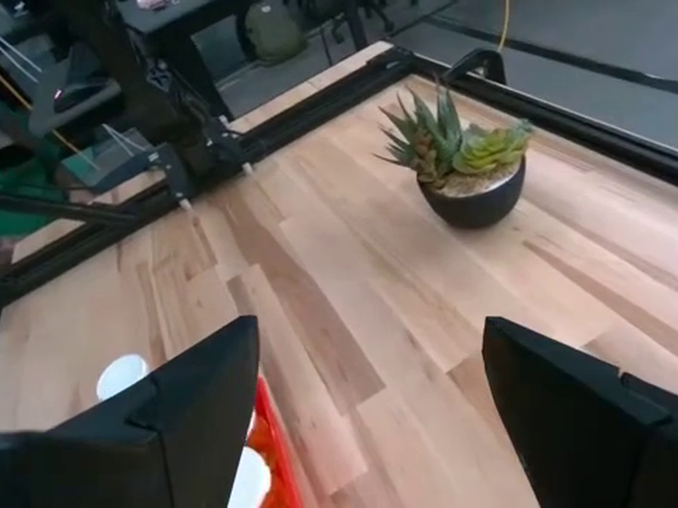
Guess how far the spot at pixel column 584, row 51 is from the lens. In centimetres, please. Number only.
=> 224.4
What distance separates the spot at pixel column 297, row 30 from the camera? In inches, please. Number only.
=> 135.3
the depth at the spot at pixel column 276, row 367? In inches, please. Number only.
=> 16.6
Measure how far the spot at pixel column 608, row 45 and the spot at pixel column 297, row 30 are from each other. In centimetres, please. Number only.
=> 214.0
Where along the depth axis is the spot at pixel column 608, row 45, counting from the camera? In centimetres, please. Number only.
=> 221.1
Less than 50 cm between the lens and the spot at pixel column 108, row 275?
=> nope
